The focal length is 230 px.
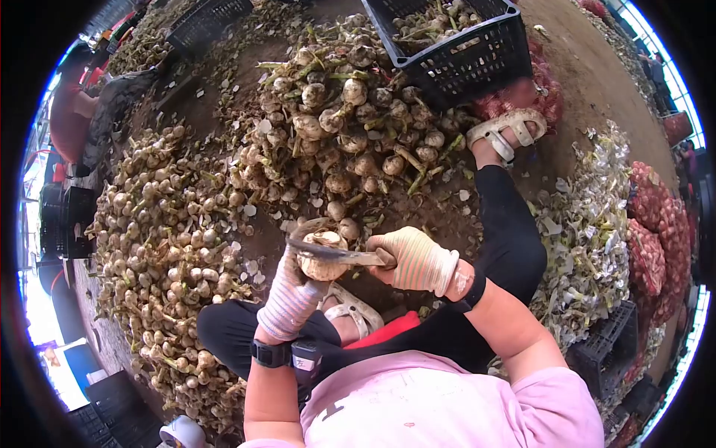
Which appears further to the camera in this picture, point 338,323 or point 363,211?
point 363,211

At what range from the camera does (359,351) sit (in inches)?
16.43

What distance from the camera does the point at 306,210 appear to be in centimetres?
64.6

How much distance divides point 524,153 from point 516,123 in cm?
26.7

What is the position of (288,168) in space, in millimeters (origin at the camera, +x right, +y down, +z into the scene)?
(-198, -167, 551)

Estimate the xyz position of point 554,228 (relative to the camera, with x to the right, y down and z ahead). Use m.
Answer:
(0.578, -0.017, 0.525)

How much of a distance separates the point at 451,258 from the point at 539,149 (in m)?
0.694

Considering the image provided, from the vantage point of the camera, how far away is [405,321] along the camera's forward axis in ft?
1.555

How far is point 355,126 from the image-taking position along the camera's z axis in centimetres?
49.4

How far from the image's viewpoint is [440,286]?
0.887 feet

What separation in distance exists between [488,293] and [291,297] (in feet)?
0.813

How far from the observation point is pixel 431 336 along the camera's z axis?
0.396m

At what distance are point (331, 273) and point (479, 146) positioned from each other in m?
0.531

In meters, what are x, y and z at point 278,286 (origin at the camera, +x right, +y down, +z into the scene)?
(-0.102, 0.062, 0.248)

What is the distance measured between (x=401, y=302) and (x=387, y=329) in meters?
0.165

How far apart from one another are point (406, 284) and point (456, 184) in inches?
17.48

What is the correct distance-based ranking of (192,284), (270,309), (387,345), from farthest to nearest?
1. (192,284)
2. (387,345)
3. (270,309)

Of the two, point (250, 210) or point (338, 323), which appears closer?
point (338, 323)

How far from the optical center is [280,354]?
0.245 m

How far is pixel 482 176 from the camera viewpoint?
48.3 cm

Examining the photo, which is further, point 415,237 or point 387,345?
point 387,345

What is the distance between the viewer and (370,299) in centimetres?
63.7

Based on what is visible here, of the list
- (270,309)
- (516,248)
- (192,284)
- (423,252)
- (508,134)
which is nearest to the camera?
(270,309)
